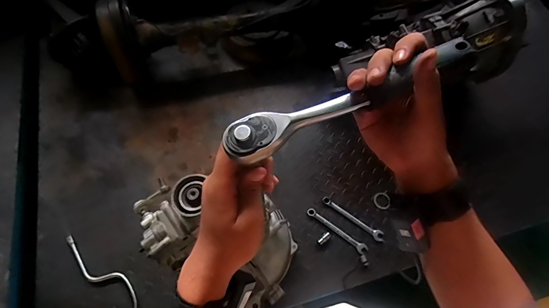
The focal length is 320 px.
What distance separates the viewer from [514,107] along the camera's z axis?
107.3 centimetres

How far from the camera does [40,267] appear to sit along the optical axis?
2.554 feet

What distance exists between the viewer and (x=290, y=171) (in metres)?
0.967

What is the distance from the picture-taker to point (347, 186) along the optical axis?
959mm

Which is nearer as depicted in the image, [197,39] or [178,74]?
[197,39]

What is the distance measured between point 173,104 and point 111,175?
27.5 cm

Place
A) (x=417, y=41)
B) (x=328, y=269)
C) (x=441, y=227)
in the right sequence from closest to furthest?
(x=417, y=41), (x=441, y=227), (x=328, y=269)

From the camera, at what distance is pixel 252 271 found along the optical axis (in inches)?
27.30

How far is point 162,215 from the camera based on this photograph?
0.488 m

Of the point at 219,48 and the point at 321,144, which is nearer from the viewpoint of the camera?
the point at 321,144

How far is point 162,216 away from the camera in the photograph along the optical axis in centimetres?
48.7

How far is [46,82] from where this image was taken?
0.947 meters

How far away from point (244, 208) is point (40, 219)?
2.560ft

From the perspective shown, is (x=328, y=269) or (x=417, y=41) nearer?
(x=417, y=41)

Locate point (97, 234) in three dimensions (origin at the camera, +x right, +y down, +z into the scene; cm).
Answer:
(-44.8, 20.5, 81.6)

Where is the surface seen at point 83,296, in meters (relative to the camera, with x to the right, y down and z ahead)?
(-0.450, 0.337, 0.760)

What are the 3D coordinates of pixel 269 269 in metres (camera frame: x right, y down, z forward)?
(-0.011, 0.256, 0.714)

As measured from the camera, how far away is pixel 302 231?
2.892ft

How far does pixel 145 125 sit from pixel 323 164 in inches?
21.68

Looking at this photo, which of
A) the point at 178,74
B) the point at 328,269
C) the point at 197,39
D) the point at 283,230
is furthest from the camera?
the point at 178,74

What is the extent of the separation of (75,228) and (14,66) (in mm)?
563

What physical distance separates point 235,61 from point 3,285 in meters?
0.882

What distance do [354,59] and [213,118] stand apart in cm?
46.8
